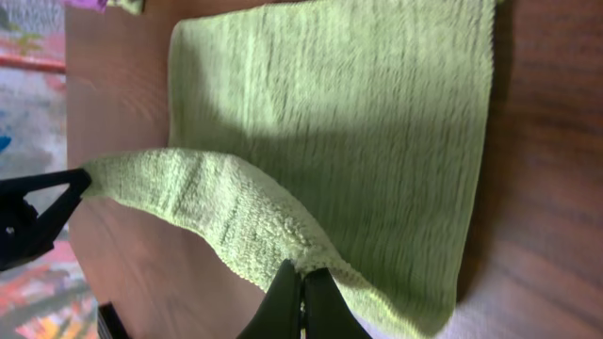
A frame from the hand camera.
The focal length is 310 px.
Query: How far away from the viewer does the spot at pixel (120, 199) sit?
Result: 0.258m.
Query: What is the direct line distance between the spot at pixel (122, 105) and the spot at pixel (520, 38)?
Result: It's about 0.479m.
Query: The spot at pixel (159, 115): how much farther than the spot at pixel (261, 163)?
Result: 0.133m, approximately.
Query: Find out if the spot at pixel (493, 316) is farther than 0.1m from the camera
True or false?
Result: True.
Query: What's the depth to the spot at pixel (574, 154)?
Result: Maybe 0.113m.
Query: what is distance of the spot at pixel (520, 38) to the camera
Result: Close to 0.121m.
Query: What's the as-the-crow-flies distance from the spot at pixel (261, 163) to the spot at pixel (120, 199)?
Result: approx 0.131m
